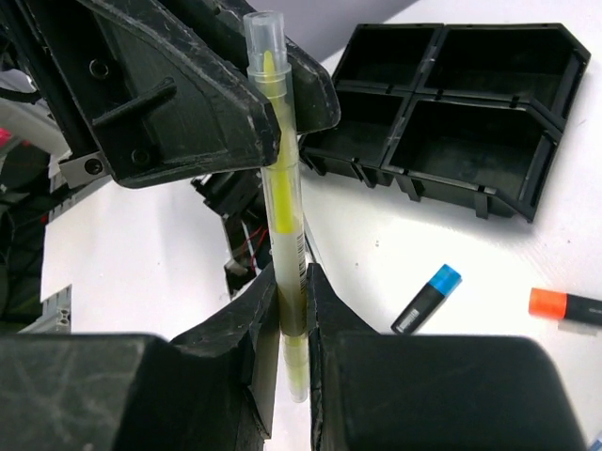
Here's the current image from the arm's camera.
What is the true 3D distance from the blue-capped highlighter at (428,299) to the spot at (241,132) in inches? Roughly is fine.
16 inches

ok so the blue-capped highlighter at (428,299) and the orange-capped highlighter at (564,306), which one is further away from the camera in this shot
The blue-capped highlighter

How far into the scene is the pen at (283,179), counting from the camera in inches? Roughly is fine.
4 inches

